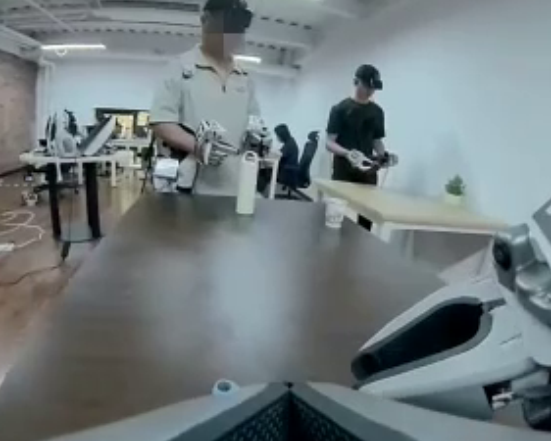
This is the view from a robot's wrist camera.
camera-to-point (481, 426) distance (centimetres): 6
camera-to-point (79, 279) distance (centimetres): 48
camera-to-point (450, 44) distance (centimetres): 207
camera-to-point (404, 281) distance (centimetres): 64
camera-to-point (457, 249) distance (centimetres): 214
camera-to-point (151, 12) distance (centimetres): 378
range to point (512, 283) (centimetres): 14
